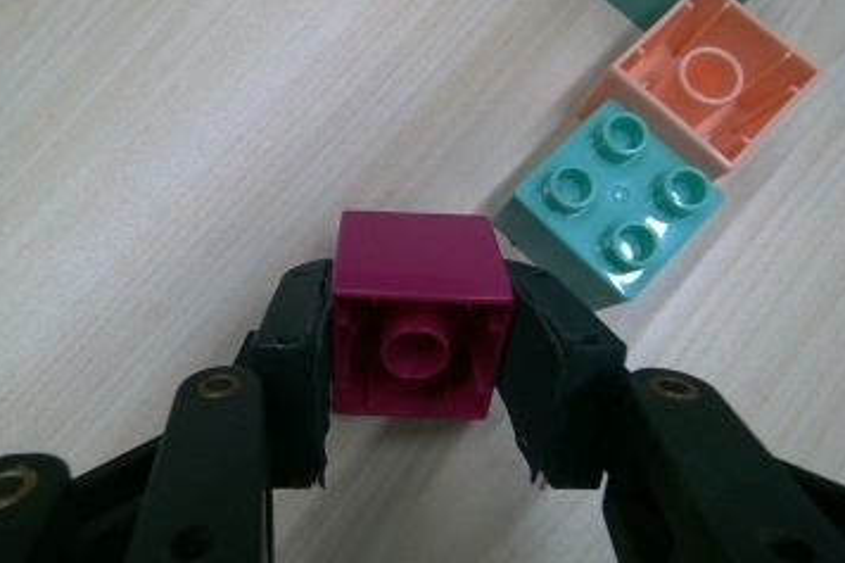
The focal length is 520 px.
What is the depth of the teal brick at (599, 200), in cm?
10.1
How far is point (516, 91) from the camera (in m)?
0.13
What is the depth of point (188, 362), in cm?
11.6
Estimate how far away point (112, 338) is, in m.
0.12
